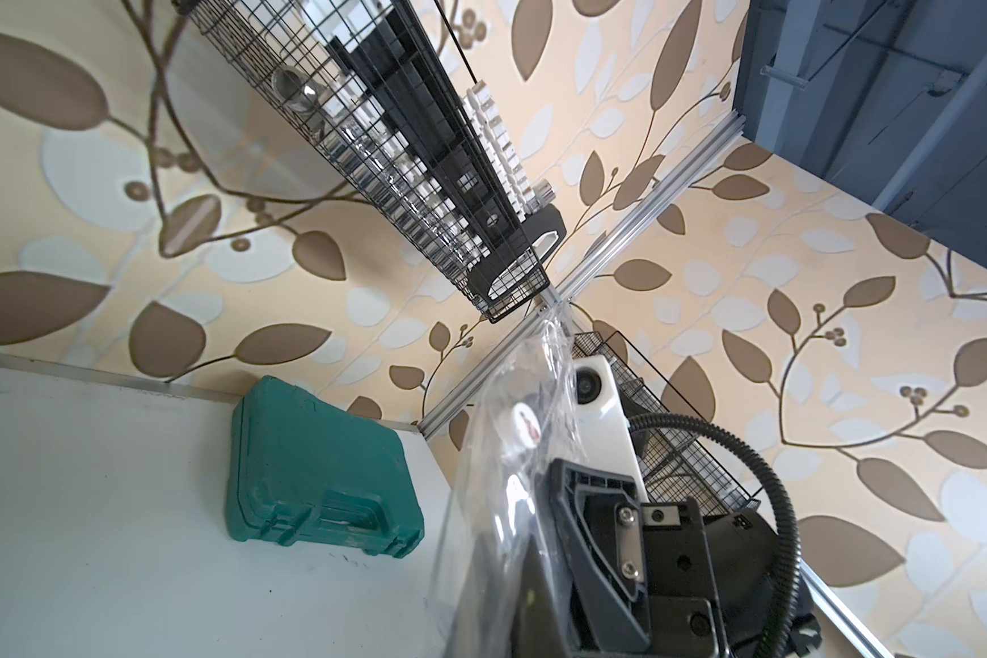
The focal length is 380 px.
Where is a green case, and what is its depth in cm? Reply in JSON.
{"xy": [316, 465], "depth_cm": 44.7}
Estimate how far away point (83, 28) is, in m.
0.26
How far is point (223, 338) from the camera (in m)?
0.46
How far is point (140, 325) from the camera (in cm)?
39.8
